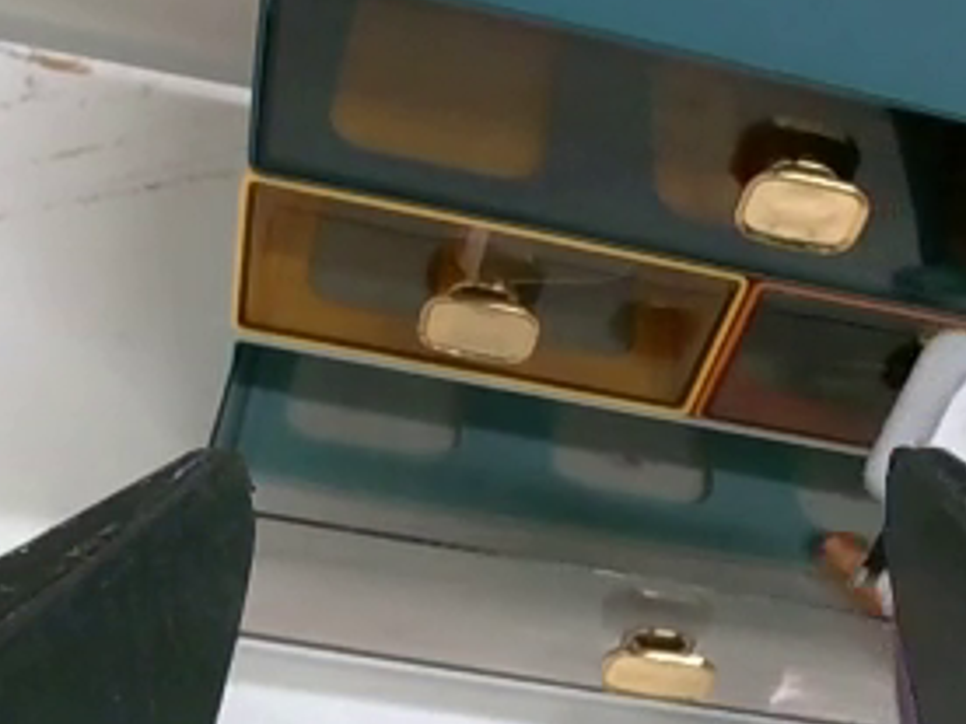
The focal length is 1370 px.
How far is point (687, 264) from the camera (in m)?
0.440
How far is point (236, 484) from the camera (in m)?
0.147
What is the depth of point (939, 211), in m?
0.427
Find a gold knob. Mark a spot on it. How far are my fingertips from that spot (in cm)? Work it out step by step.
Where the fingertips would meet: at (558, 477), depth ≈ 14.9 cm
Gold knob: at (652, 666), depth ≈ 46.1 cm
Forward = object depth - fingertip depth = 46.1 - 14.9 = 31.2 cm
Right of the fingertips ≈ 2.0 cm
Down from the fingertips ≈ 9.8 cm
Total distance = √(forward² + right² + down²) = √(31.2² + 2.0² + 9.8²) = 32.8 cm
